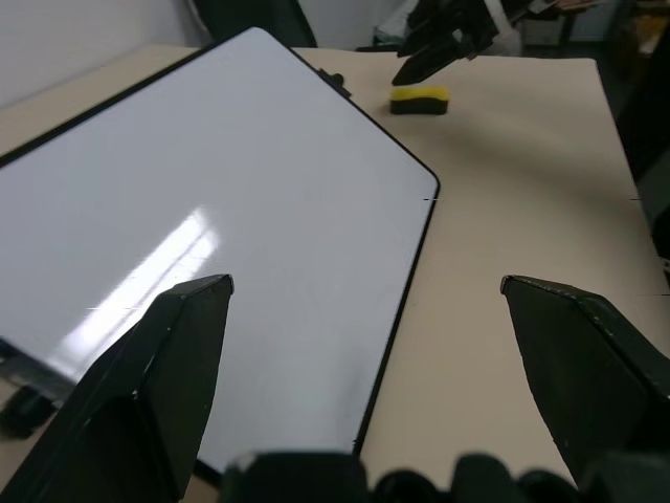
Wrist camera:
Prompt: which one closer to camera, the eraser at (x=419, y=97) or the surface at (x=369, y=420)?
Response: the surface at (x=369, y=420)

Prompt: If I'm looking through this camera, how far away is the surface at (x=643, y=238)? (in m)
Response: 0.297 m

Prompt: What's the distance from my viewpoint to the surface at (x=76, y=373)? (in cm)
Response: 14.6 cm

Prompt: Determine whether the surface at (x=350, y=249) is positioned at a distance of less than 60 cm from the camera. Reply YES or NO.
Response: YES

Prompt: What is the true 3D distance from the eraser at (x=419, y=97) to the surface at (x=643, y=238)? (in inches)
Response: 10.6 in

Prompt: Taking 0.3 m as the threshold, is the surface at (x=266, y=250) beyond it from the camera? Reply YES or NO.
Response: NO

